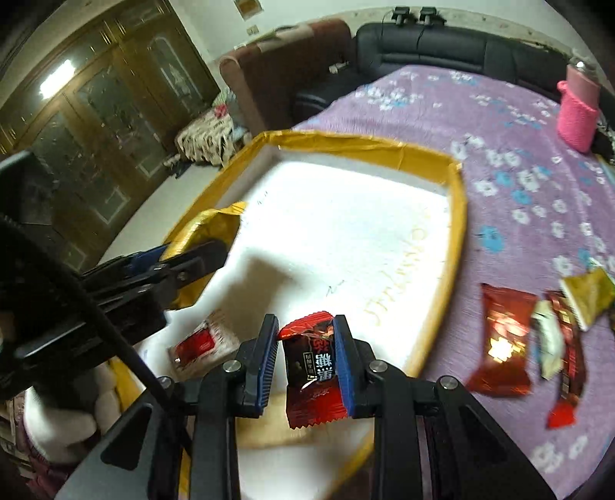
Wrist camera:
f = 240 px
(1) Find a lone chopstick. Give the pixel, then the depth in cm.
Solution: I don't see any lone chopstick in this image.
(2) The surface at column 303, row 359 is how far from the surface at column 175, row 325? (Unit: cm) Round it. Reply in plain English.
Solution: I'd say 15 centimeters.
